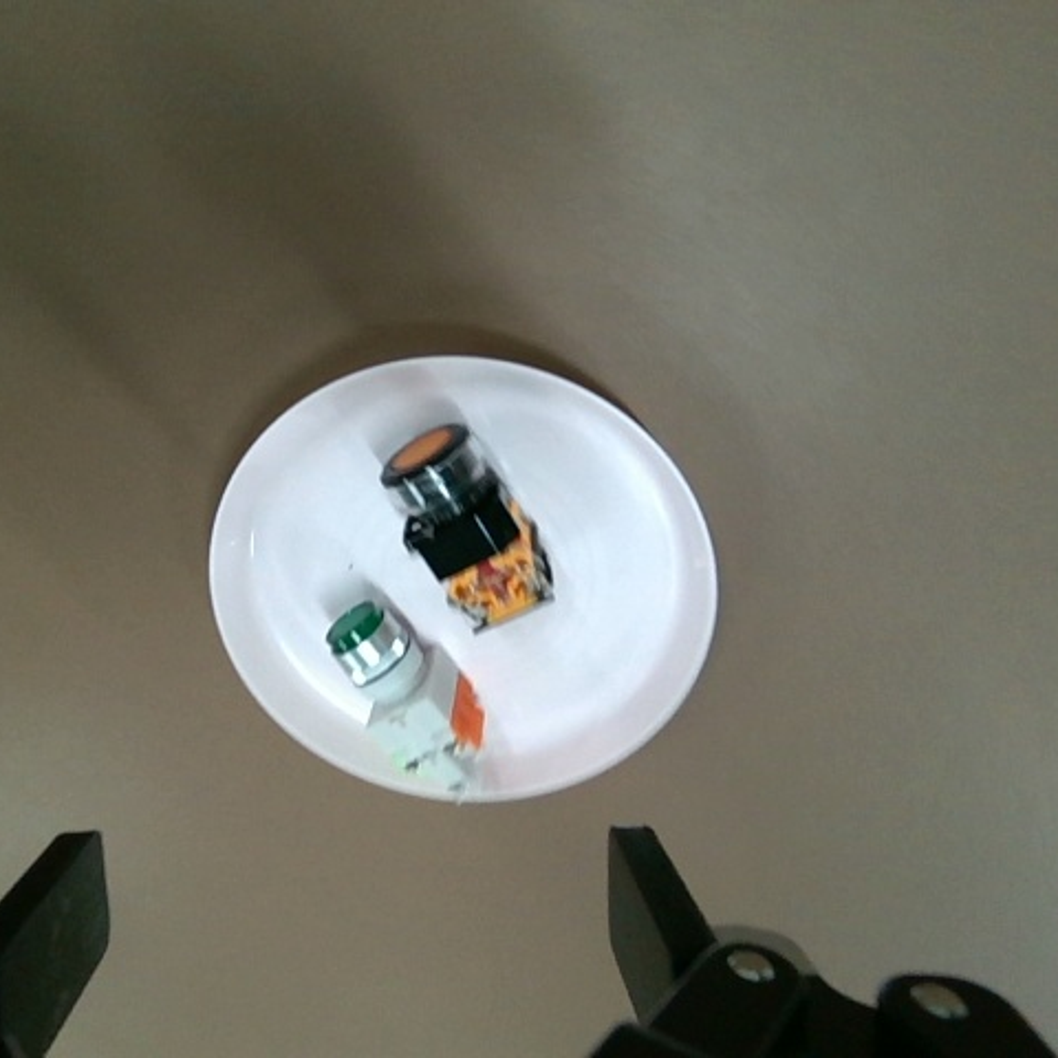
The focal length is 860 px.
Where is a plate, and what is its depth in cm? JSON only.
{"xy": [629, 554], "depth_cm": 30.7}
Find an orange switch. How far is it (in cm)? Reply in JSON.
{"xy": [459, 527], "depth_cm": 28.4}
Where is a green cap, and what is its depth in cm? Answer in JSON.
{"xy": [391, 673], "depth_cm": 31.5}
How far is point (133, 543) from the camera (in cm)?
34.0
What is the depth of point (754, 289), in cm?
26.8
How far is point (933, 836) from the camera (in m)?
0.350
